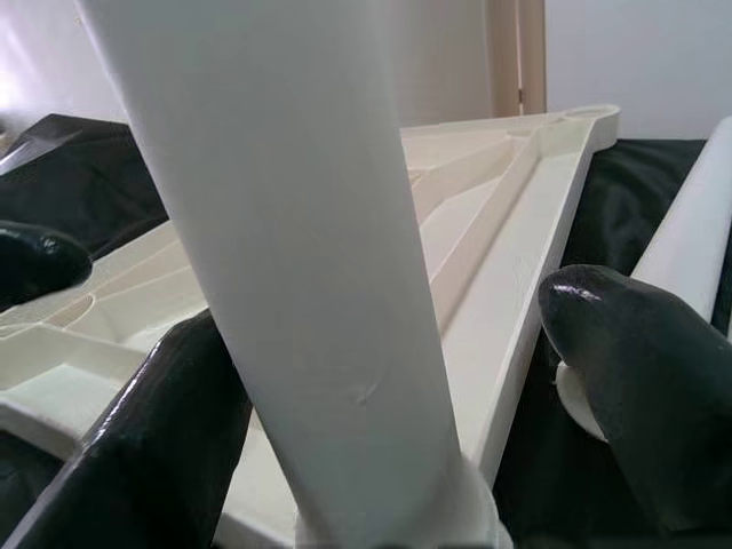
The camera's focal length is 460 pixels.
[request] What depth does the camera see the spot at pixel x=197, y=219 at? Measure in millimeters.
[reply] 63
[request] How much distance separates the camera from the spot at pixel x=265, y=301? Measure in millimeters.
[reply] 65
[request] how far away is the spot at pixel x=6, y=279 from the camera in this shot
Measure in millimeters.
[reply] 160
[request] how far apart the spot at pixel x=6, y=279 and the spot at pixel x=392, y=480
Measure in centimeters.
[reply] 15.9
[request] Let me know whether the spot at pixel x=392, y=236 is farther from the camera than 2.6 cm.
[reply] yes
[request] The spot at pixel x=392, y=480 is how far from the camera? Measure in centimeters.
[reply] 7.3
